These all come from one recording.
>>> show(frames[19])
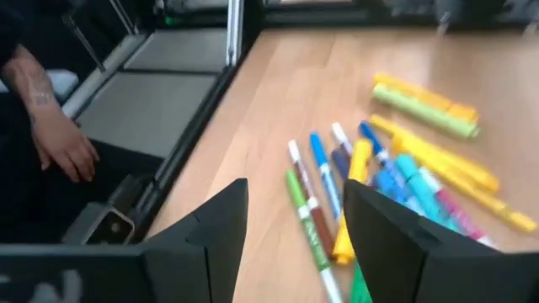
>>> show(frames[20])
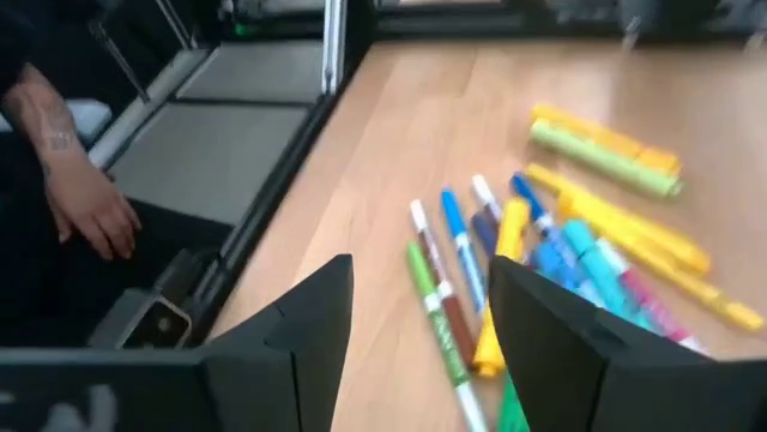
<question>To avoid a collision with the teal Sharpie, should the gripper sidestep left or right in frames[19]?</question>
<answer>Left.</answer>
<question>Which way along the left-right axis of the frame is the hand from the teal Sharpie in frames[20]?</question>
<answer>Left.</answer>
